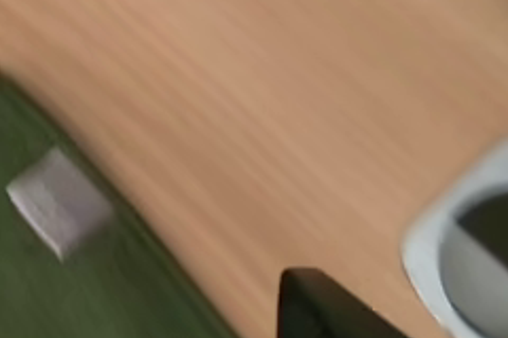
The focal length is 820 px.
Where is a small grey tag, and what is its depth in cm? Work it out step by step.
Pixel: (53, 195)
Endpoints: (32, 226), (85, 178)
Apparent span = √((85 − 32)² + (226 − 178)²) = 72 px
Physical span ≈ 2.7 cm
Distance from the camera = focal length × physical span ÷ apparent span = 820 × 2.7 ÷ 72 = 30.8 cm
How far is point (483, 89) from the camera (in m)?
0.30
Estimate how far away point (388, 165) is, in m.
0.30
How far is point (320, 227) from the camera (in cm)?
29.2
